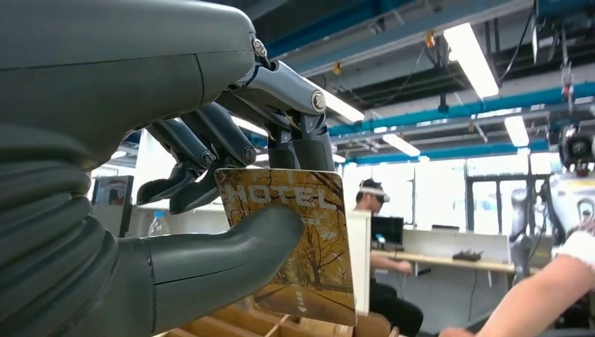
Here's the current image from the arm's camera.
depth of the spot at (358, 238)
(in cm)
58.1 centimeters
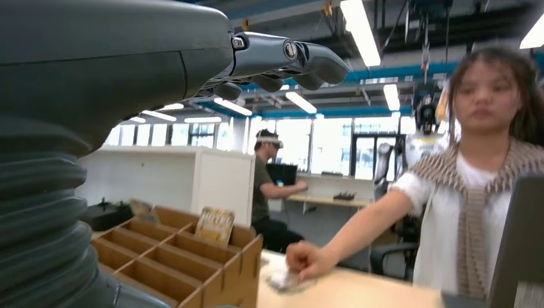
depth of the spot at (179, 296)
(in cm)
22.3 centimeters
